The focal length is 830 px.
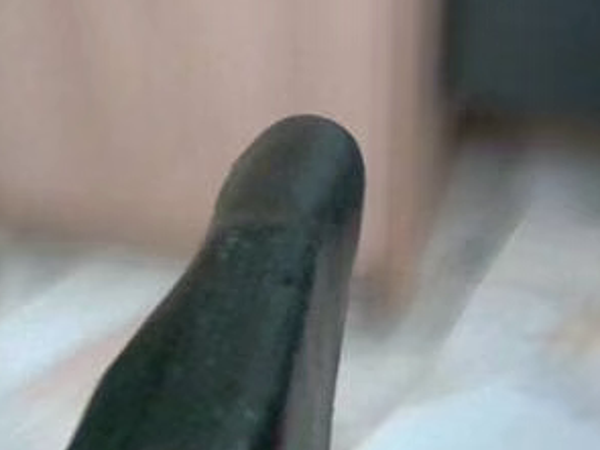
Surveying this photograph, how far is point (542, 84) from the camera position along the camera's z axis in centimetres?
90.9

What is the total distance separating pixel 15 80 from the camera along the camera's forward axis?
0.90m

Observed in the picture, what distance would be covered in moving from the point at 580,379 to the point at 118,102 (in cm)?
58.2

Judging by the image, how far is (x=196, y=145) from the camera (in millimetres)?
885

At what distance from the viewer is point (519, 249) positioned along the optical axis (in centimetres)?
108.5

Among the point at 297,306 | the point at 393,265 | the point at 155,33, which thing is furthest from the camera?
the point at 393,265

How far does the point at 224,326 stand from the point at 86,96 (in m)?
0.86

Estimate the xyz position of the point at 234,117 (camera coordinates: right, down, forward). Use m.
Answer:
(-0.063, -0.109, 0.848)

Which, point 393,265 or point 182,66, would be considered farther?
point 393,265

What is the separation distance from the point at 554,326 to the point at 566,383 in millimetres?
88

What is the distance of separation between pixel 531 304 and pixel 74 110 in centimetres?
57.1

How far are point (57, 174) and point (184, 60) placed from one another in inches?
9.09

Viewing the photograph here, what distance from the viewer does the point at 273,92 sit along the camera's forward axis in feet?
2.67

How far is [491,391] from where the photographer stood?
907 millimetres

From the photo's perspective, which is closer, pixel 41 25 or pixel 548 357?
pixel 41 25

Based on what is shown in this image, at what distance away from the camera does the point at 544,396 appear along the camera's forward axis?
2.948 feet

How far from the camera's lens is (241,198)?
86mm

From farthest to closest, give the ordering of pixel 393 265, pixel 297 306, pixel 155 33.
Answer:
1. pixel 393 265
2. pixel 155 33
3. pixel 297 306

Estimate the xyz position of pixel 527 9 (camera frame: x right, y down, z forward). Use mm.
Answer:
(246, -233, 859)

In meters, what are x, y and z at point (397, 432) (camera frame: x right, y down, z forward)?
(0.103, 0.214, 0.875)

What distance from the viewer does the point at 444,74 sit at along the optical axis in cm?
93.7

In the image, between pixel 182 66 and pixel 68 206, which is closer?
pixel 182 66

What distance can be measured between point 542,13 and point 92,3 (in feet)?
1.50
